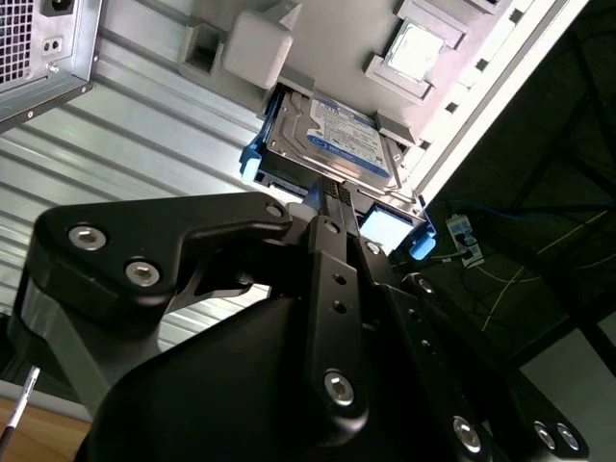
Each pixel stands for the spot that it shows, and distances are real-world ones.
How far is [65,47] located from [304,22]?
0.629 feet

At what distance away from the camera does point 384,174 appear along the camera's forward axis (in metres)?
0.241

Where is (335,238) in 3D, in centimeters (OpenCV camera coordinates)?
(0.9, 0.3, 11.9)

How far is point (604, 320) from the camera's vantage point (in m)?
1.327

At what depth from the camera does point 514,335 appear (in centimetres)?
164.5

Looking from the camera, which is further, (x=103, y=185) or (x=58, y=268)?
(x=103, y=185)

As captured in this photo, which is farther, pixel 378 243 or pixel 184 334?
pixel 184 334

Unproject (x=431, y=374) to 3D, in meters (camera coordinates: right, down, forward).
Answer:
(0.025, 0.030, 0.077)

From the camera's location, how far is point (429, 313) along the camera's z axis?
4.40 inches

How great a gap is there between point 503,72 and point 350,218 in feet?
0.873

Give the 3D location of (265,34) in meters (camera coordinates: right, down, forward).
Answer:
(-0.020, -0.092, 0.179)

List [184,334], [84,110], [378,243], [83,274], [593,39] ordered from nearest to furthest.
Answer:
[83,274]
[378,243]
[84,110]
[184,334]
[593,39]

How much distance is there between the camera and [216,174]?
1.260 ft

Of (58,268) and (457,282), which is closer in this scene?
(58,268)

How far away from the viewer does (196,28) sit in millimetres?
280

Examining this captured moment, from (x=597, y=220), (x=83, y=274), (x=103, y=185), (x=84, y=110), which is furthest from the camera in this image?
(x=597, y=220)

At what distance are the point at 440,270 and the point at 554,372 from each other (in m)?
0.680

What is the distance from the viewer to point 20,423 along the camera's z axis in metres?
0.877

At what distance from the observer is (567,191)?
1.249 meters

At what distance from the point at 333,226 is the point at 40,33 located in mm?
276

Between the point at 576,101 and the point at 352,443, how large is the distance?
4.448 feet

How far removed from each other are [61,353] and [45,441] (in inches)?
43.13

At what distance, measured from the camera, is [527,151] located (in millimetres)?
1188
